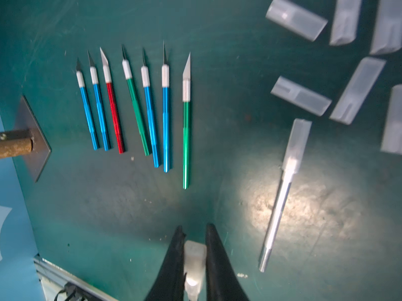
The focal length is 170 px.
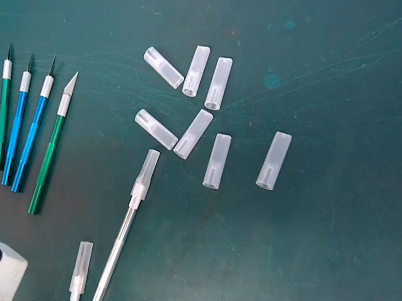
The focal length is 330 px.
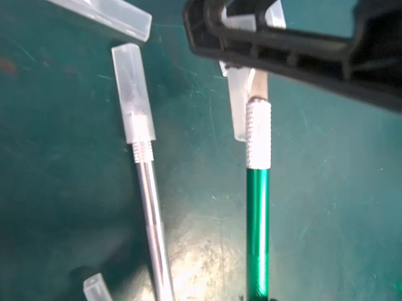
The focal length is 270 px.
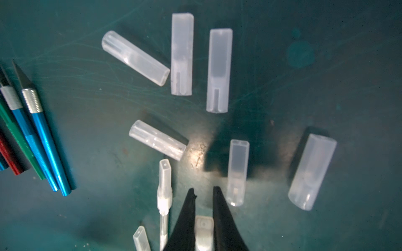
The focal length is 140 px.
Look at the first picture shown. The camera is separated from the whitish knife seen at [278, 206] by 16 cm.
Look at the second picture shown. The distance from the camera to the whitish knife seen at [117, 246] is 26 cm.
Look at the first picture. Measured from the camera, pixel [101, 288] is 34 cm away.
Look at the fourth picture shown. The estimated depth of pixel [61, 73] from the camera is 12 cm.
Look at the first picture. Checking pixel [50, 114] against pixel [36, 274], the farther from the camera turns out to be pixel [36, 274].
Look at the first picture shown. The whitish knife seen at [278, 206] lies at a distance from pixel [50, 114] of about 40 cm.
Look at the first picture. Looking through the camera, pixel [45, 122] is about 32 cm away.
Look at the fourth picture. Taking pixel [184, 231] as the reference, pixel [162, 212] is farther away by 6 cm.
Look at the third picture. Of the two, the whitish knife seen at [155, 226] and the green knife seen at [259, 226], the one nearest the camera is the green knife.
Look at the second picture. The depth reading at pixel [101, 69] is 31 cm.
